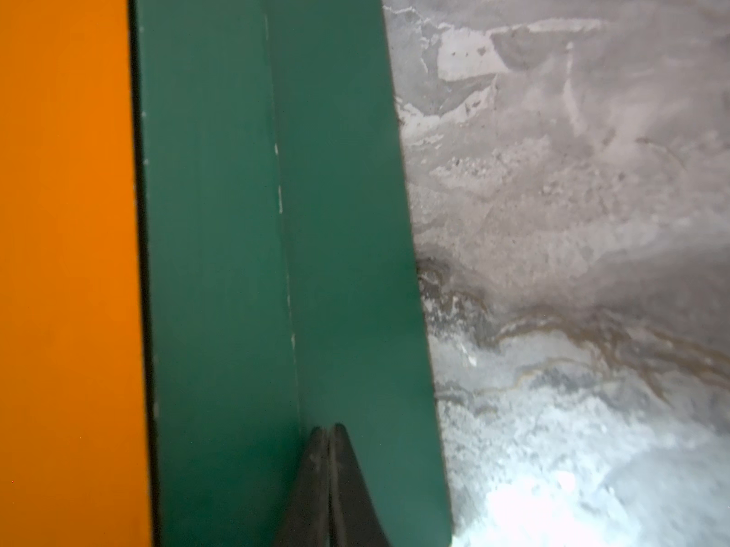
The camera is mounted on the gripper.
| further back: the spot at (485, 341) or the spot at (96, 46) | the spot at (485, 341) |
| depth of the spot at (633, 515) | 4.2 in |
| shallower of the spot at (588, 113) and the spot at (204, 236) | the spot at (204, 236) |
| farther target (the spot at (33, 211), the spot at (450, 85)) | the spot at (450, 85) |
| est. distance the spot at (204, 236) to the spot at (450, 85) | 5.1 in |
